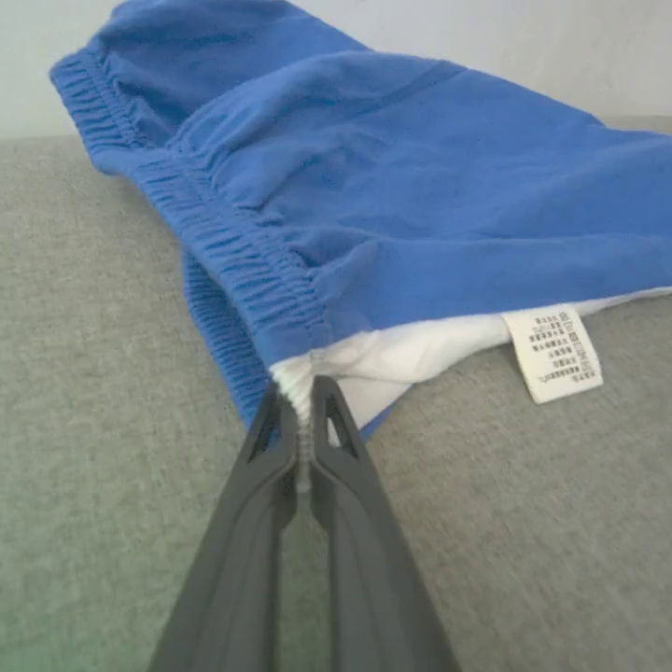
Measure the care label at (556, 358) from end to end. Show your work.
True size ≈ 2.8 cm
Opposite edges: (540, 309), (569, 395)
Size in the image = √((569 - 540)² + (395 - 309)²) = 91 px
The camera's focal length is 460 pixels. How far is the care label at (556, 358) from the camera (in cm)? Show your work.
Depth = focal length · true size / size in the image = 460 · 2.8 / 91 = 14.2 cm
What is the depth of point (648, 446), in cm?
13.3
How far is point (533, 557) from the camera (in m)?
0.106
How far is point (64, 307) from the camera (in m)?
0.132
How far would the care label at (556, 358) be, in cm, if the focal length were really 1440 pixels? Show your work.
Depth = focal length · true size / size in the image = 1440 · 2.8 / 91 = 44.3 cm
